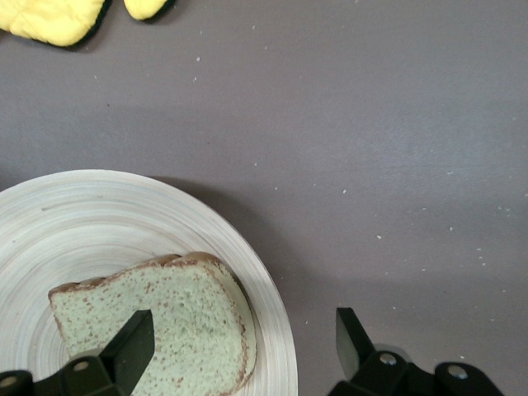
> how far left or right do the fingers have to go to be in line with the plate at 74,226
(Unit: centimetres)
Something like 13.1 cm left.
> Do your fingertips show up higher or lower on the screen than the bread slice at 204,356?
In the photo, the fingertips appear higher than the bread slice at 204,356.
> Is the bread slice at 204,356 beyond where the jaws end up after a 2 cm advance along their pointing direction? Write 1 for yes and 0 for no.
1
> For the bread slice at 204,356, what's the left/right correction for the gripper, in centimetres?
Close to 3.1 cm left.
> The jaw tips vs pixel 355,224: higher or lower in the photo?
In the photo, the jaw tips appear lower than pixel 355,224.
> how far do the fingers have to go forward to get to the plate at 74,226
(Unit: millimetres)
77 mm forward.
